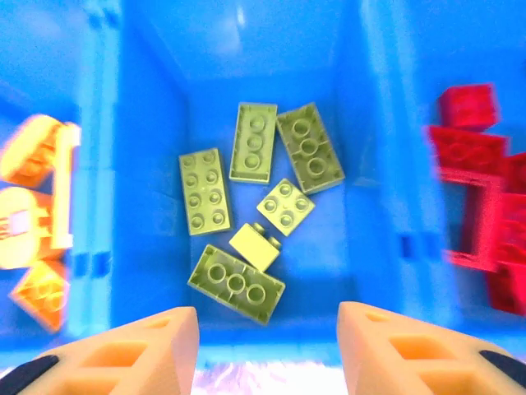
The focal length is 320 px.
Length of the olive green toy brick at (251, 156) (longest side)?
6.5 cm
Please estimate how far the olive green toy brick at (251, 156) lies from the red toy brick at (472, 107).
17.0 cm
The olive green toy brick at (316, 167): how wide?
3.2 cm
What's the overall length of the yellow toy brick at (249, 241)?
3.3 cm
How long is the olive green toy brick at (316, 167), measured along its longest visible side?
6.6 cm
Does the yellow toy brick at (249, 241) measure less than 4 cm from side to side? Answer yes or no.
Yes
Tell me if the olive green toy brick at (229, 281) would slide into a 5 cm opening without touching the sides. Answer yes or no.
Yes
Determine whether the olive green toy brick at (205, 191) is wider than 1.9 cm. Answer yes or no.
Yes
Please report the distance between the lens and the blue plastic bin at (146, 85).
19.9 cm
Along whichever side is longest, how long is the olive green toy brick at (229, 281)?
6.3 cm
